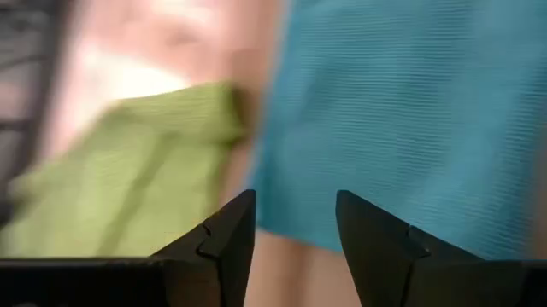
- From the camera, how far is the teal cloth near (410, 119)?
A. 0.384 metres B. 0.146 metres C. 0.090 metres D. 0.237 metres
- B.
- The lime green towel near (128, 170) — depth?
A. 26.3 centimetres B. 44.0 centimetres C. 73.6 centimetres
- A.
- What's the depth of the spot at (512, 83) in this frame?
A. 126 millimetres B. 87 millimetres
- A.
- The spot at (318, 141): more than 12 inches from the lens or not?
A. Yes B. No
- B.
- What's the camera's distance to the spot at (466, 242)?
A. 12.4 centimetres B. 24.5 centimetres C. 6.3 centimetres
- A.
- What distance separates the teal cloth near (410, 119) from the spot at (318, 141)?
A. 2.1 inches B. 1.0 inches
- A.
